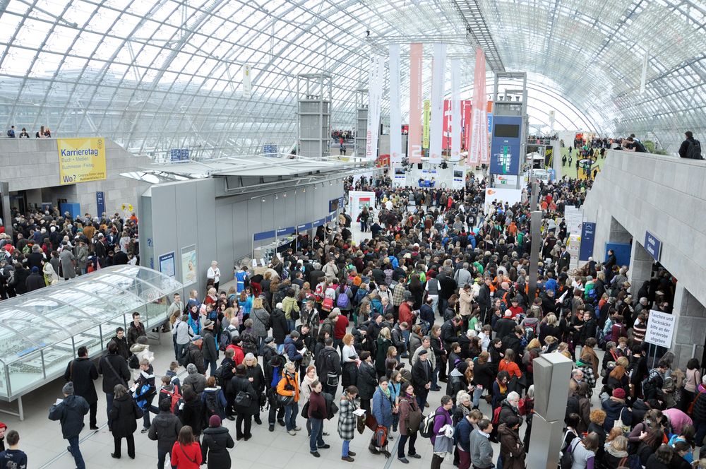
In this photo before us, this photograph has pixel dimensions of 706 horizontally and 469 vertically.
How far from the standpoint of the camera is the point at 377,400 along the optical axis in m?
7.91

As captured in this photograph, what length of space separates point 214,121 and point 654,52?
3247cm

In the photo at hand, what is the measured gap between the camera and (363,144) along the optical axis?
48.9 m

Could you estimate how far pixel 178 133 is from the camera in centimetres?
4300

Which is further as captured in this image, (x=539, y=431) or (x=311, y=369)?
(x=311, y=369)

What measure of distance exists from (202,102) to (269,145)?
45.0 ft

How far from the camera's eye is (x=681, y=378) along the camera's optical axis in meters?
8.81

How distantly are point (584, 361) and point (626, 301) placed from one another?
3.75m

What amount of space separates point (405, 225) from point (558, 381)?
60.2 feet

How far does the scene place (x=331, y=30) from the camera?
145ft

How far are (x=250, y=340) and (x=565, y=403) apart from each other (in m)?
5.13

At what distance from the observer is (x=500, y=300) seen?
11.5m

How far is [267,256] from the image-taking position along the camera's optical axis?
19250 mm

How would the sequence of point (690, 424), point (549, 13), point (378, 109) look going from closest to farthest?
point (690, 424) → point (378, 109) → point (549, 13)

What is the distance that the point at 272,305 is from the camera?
13.2 metres

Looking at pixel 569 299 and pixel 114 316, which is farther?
pixel 569 299

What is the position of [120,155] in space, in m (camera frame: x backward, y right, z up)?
(-30.08, -12.19, 4.16)

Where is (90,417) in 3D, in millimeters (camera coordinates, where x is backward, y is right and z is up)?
(-8797, -4021, -2809)

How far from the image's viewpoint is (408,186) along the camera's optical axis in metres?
41.1

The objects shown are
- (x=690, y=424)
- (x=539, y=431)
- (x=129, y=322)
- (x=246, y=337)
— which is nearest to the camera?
(x=539, y=431)

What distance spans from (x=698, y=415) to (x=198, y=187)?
12.5 meters

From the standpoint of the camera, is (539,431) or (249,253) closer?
(539,431)

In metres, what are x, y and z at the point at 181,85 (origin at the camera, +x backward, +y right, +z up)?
(-38.34, -11.44, 9.98)
